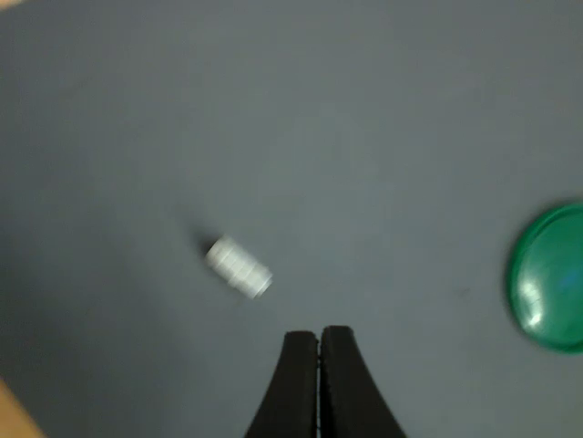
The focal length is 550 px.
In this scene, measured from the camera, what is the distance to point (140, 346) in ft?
0.83

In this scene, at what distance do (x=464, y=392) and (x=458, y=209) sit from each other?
0.10m

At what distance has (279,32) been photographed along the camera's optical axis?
255 millimetres

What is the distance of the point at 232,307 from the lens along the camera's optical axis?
0.862ft

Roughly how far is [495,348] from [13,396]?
24.2 cm

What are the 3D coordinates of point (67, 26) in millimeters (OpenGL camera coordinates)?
(-92, 78, -229)

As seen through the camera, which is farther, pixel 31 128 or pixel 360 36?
pixel 360 36

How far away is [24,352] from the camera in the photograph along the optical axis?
0.783ft

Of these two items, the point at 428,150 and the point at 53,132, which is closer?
the point at 53,132

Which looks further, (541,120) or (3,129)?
(541,120)

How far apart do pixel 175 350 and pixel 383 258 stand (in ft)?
0.37

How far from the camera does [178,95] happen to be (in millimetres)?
245

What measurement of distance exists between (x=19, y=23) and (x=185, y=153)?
0.08 meters

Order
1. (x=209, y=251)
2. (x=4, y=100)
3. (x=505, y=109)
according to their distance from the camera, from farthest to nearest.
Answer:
(x=505, y=109), (x=209, y=251), (x=4, y=100)

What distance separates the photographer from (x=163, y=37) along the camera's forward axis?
240mm

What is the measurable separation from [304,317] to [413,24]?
15.4 centimetres

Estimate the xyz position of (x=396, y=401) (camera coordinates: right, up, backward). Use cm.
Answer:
(5.6, -9.7, -29.5)

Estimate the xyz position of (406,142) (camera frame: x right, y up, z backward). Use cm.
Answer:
(5.8, 3.8, -28.0)

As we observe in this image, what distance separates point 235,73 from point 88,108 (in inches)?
2.56

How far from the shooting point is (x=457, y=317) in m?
0.30

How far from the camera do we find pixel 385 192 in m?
0.28

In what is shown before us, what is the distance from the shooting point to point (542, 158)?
304 mm

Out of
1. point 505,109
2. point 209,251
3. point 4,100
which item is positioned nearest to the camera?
point 4,100
